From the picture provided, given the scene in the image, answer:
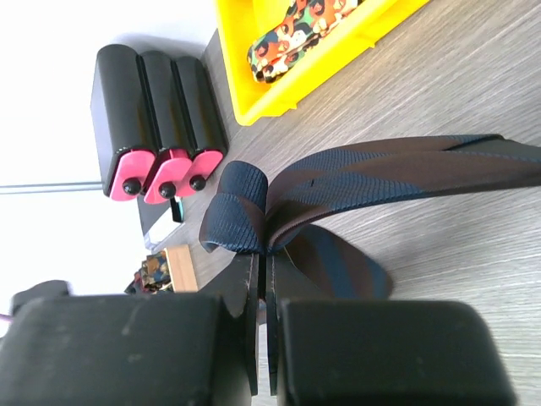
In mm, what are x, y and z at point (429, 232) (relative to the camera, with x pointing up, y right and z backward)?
(-26, 141, -294)

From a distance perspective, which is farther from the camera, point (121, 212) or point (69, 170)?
point (121, 212)

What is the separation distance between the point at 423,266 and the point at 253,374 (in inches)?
10.80

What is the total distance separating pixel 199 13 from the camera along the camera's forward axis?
0.538 m

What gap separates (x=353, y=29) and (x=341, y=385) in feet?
0.966

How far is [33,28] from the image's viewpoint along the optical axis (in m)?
0.481

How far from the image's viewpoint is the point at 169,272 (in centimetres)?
74.0

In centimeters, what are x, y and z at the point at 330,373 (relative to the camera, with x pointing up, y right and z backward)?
(-1.6, 0.5, -3.0)

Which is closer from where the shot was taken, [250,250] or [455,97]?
[250,250]

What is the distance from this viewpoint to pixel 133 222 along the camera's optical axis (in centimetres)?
106.8

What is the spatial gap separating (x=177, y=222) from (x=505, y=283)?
0.677 metres

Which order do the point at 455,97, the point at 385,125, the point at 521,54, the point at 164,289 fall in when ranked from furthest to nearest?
the point at 164,289, the point at 385,125, the point at 455,97, the point at 521,54

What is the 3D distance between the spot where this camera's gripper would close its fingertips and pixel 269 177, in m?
0.343

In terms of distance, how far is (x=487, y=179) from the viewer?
0.113 metres

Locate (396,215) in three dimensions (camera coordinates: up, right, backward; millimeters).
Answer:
(-12, 121, -321)

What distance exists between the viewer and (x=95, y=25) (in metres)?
0.505

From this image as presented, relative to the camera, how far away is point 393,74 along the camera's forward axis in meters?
0.309

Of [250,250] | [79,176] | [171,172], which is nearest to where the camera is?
[250,250]

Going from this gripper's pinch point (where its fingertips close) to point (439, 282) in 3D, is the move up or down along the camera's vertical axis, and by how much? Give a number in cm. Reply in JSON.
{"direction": "down", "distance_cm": 5.3}

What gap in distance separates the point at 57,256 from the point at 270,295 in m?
1.047

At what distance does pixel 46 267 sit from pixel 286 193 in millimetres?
1005

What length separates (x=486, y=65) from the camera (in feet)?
0.811

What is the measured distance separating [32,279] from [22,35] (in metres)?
0.659

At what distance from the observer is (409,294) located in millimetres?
316

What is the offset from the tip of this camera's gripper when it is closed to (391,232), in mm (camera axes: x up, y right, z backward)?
(-11, 122, -177)

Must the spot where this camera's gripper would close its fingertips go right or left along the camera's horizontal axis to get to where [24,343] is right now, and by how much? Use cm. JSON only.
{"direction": "left", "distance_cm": 2.1}

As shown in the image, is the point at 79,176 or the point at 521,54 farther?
the point at 79,176
